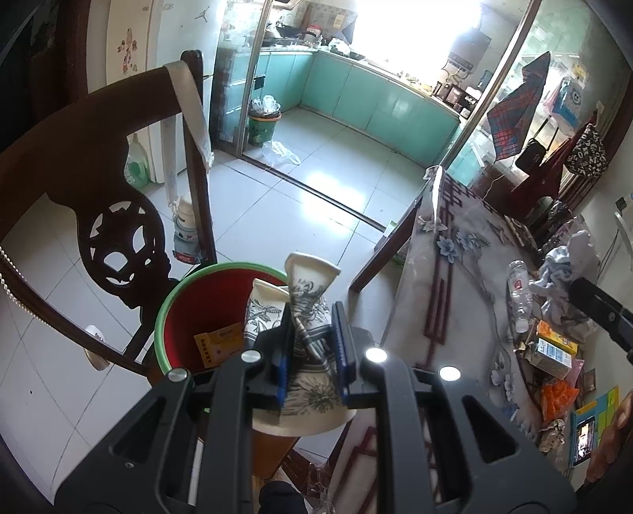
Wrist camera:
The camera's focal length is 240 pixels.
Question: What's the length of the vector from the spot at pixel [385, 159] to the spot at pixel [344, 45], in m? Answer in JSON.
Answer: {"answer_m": 1.45}

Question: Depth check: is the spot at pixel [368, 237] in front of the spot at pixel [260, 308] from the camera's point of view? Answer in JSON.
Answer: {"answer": false}

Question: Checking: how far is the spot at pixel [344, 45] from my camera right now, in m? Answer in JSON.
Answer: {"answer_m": 2.00}

